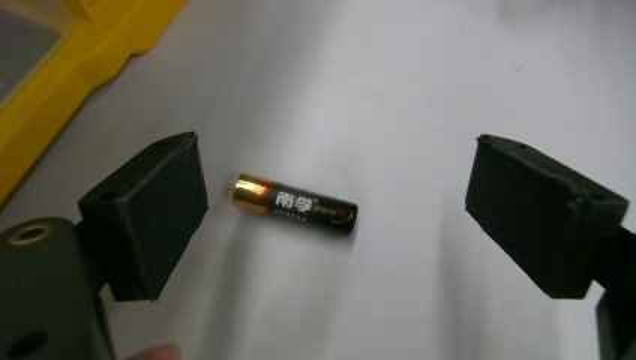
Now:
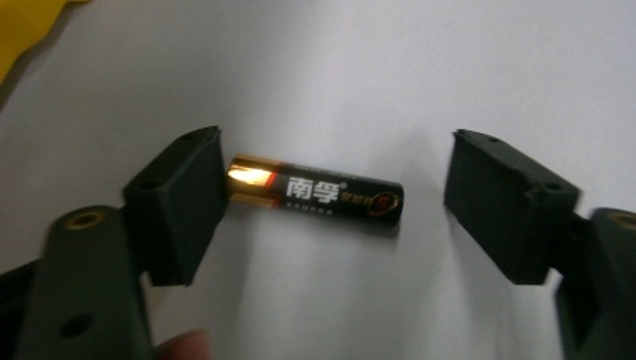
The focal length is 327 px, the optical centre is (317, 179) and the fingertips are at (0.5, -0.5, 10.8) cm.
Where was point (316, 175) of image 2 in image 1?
[297, 192]
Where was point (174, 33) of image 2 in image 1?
[204, 82]
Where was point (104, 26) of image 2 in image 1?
[151, 73]
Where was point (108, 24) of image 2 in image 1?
[155, 72]
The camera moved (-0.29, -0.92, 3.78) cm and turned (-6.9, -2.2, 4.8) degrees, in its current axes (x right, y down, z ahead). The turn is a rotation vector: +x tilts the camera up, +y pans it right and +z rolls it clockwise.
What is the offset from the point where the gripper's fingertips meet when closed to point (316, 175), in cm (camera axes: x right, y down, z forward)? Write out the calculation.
Same point in image 1: (297, 192)
Lens distortion: small
With the camera's turn undone = (297, 192) rotated by (6.9, 2.2, -4.8) degrees = (309, 154)
Disparity in y = 154 − 175 = -21 px
Pixels from centre = 154 − 179 = -25 px
Depth = (focal length × move down − pixels from centre × move ahead) ÷ disparity = (327 × (-0.92) − (-25) × 3.78) ÷ (-21) = (-300.84 − (-94.5)) ÷ (-21) = -206.34 ÷ (-21) = 9.8 cm
Right of the camera = (x − centre x) × depth ÷ focal length = (316 − 317) × 9.8 ÷ 327 = 0.0 cm
Down from the camera = (y − centre y) × depth ÷ focal length = (175 − 179) × 9.8 ÷ 327 = -0.1 cm
From the fingertips = (right, down, depth) − fingertips = (0.0, -0.1, 9.8) − (0.5, -0.5, 10.8) = (-0.5, 0.4, -1.0) cm
Would the fingertips close on that exact spot? yes
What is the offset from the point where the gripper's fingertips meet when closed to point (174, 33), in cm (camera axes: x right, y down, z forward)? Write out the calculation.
Same point in image 1: (204, 82)
Lens distortion: small
With the camera's turn undone = (204, 82) rotated by (6.9, 2.2, -4.8) degrees = (204, 49)
Disparity in x = 204 − 174 = 30 px
Pixels from centre = 204 − 317 = -113 px
Depth = (focal length × move right − pixels from centre × move ahead) ÷ disparity = (327 × (-0.29) − (-113) × 3.78) ÷ 30 = (-94.83 − (-427.14)) ÷ 30 = 332.31 ÷ 30 = 11.1 cm
Right of the camera = (x − centre x) × depth ÷ focal length = (174 − 317) × 11.1 ÷ 327 = -4.9 cm
Down from the camera = (y − centre y) × depth ÷ focal length = (33 − 179) × 11.1 ÷ 327 = -5.0 cm
From the fingertips = (right, down, depth) − fingertips = (-4.9, -5.0, 11.1) − (0.5, -0.5, 10.8) = (-5.4, -4.5, 0.3) cm
Would the fingertips close on that exact spot? no
